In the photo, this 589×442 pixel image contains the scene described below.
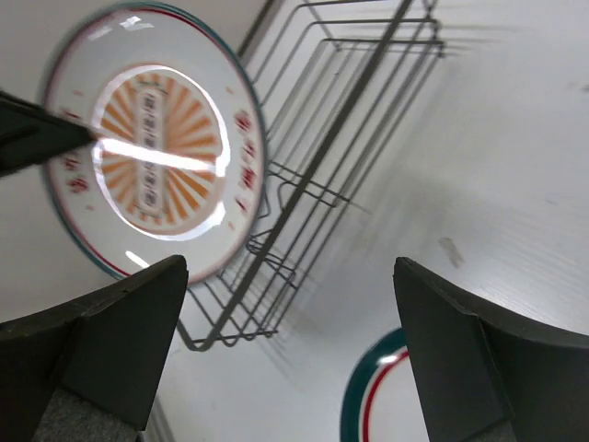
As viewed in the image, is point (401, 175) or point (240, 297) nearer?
point (240, 297)

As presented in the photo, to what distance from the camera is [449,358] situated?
0.303 feet

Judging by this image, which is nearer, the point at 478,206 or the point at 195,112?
the point at 195,112

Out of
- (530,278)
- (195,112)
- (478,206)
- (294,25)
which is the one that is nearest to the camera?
(195,112)

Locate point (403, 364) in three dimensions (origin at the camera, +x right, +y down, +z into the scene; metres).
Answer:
(0.086, 0.125, 0.308)

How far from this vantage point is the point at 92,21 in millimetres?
246

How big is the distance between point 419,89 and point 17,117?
37.3 cm

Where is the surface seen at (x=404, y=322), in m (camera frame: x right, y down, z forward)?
(0.038, 0.038, 0.133)

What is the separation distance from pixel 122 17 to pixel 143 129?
0.074m

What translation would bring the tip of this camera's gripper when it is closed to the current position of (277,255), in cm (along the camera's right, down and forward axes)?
(-2.6, 2.8, 30.9)

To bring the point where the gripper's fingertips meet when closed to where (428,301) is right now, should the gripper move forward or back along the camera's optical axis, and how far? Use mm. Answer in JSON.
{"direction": "back", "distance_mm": 41}

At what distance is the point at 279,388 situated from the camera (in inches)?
15.29

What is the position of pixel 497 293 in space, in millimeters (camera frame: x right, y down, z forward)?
(152, 58, 279)

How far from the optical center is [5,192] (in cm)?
58.0

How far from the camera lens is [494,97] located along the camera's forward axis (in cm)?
33.7

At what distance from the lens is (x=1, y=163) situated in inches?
10.43

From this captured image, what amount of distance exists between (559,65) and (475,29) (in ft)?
0.349

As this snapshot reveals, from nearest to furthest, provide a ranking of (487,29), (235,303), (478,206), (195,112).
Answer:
(195,112)
(478,206)
(235,303)
(487,29)

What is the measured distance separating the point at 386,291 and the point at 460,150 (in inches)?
5.95

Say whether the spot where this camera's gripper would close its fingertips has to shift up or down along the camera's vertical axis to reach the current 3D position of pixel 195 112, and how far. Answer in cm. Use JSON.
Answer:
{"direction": "up", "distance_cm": 9.1}

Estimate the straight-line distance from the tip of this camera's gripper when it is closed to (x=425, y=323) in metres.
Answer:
0.060

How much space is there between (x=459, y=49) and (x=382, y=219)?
201 millimetres

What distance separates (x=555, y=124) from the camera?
0.962 ft

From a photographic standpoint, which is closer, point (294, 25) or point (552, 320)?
point (552, 320)

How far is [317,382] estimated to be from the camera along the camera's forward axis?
0.359 m

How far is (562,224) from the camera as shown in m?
0.266

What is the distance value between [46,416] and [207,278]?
7.25 inches
